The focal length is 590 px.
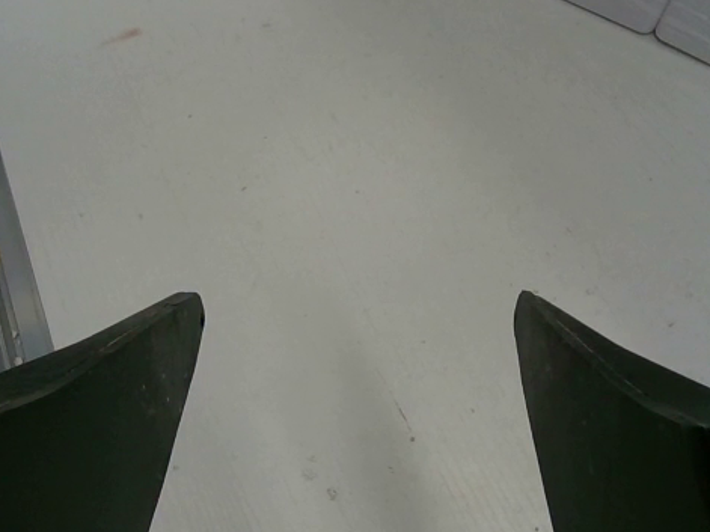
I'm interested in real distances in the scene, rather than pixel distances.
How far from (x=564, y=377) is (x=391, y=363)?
0.704 ft

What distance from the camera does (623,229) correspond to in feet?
1.145

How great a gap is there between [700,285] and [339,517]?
0.237 metres

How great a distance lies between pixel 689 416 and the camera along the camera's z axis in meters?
0.074

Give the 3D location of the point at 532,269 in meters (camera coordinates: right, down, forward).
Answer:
(0.104, 0.002, 0.341)

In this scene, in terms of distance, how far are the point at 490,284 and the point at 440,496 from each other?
119mm

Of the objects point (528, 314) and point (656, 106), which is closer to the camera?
point (528, 314)

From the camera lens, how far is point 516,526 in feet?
0.933

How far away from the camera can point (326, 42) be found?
0.427 meters

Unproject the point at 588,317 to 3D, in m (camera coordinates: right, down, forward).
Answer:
(0.131, 0.029, 0.327)

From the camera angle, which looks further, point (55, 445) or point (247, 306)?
point (247, 306)

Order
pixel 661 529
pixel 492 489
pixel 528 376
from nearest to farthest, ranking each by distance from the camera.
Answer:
pixel 661 529 < pixel 528 376 < pixel 492 489

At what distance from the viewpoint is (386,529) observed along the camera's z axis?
28.8 centimetres

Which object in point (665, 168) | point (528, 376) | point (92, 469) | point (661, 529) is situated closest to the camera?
point (661, 529)

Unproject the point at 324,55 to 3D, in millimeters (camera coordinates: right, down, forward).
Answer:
(-22, -153, 422)

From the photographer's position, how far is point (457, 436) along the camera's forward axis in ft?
0.998

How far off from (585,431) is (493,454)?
21.2cm

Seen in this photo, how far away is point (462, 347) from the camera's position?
12.76 inches

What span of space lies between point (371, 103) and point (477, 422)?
0.724 feet

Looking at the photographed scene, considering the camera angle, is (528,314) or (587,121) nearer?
(528,314)

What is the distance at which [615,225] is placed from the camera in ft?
1.149

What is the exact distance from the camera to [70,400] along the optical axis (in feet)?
0.302

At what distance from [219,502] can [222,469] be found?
0.61 inches
